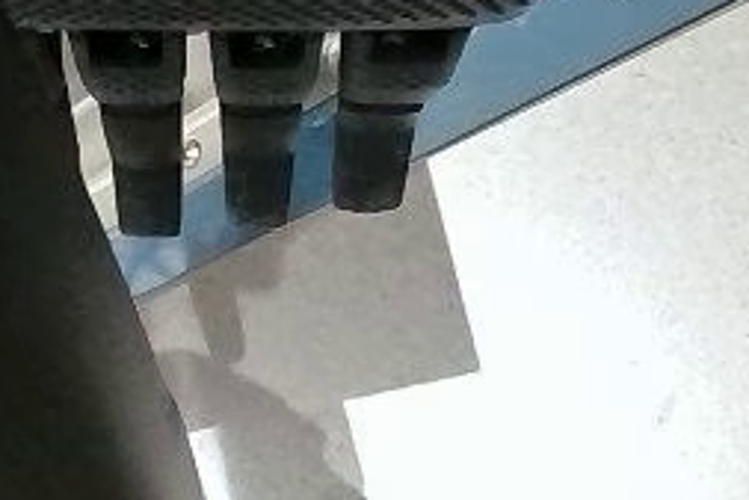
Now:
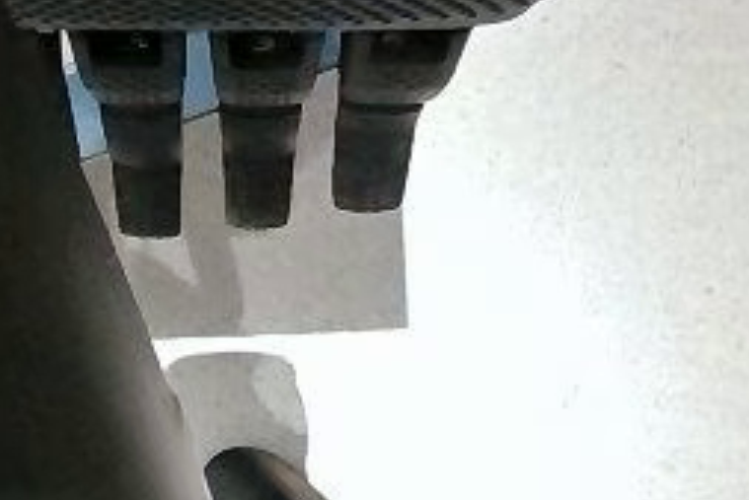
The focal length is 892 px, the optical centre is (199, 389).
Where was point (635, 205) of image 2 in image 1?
[687, 208]
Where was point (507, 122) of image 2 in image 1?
[539, 150]
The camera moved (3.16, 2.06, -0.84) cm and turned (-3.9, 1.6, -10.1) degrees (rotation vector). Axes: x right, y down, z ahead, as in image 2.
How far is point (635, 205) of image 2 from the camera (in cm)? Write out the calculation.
In image 1: (687, 208)
Lens distortion: small
Corrected for the turn = (687, 208) rotated by (3.9, -1.6, 10.1) degrees = (690, 234)
Disparity in x = 690 - 635 = 55 px
Pixels from centre = 690 - 199 = 491 px
Depth = (focal length * move right - pixels from centre * move ahead) / disparity = (892 * 3.16 - 491 * (-0.84)) / 55 = (2818.72 - (-412.44)) / 55 = 3231.16 / 55 = 58.7 cm
